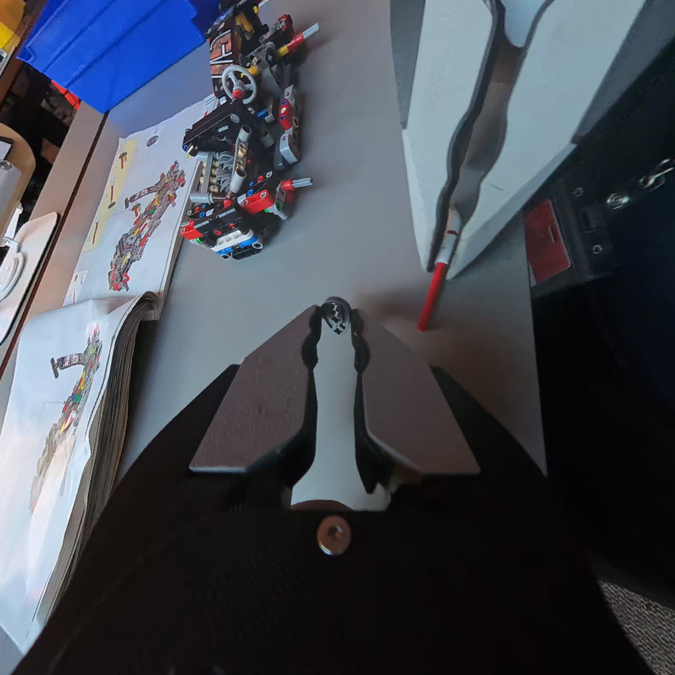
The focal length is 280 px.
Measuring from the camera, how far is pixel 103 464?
209 millimetres

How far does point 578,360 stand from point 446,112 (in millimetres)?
169

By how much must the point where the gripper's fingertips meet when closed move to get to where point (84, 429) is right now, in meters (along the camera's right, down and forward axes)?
(-0.183, 0.081, 0.053)

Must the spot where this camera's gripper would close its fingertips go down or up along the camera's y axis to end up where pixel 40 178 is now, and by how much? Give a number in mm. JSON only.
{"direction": "up", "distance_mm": 863}

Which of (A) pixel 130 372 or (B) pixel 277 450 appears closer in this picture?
(B) pixel 277 450

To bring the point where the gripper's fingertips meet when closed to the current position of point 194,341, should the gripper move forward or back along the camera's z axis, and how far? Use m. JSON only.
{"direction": "forward", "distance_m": 0.069}

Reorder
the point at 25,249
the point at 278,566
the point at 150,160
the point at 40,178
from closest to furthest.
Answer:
the point at 278,566 < the point at 150,160 < the point at 25,249 < the point at 40,178

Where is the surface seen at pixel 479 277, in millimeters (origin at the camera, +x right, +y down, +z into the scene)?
(70, -30, 140)

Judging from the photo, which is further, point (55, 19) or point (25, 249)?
point (25, 249)

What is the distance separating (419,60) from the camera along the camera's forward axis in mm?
108

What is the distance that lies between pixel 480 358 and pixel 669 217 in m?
0.106

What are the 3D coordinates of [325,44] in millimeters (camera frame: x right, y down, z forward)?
(-11, -265, 256)

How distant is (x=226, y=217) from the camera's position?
0.194 m

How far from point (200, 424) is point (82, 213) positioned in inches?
20.07

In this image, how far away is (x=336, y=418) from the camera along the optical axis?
0.153 meters

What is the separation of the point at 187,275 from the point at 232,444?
22.6 centimetres

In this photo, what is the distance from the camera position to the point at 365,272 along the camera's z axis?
170mm

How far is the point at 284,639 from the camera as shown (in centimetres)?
3.9

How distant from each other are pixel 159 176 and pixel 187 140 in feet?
0.510

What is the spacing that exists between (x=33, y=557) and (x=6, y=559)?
0.216 ft

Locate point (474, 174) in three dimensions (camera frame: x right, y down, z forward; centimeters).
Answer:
(7.6, -9.1, 15.7)

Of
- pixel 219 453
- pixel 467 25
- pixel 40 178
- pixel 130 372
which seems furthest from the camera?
pixel 40 178

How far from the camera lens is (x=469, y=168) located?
0.159 metres

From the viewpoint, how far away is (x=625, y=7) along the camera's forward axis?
0.260ft

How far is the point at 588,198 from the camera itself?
0.464 ft

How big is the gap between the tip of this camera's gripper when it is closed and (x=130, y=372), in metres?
0.209
